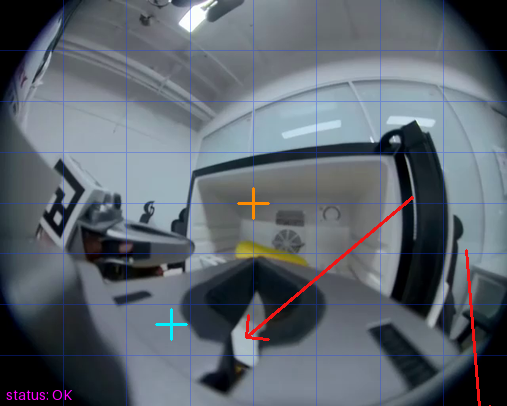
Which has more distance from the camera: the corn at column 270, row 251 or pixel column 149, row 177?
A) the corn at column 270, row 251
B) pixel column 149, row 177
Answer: B
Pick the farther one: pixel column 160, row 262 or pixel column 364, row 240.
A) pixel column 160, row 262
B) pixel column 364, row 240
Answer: B
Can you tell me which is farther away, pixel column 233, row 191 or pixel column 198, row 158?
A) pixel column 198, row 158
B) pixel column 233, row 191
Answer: A
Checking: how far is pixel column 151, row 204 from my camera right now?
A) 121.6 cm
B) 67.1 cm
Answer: A
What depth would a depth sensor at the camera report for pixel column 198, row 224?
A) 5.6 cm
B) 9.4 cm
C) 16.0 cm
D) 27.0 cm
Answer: D
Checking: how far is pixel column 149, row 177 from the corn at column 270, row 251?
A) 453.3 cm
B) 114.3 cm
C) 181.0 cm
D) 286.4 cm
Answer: C
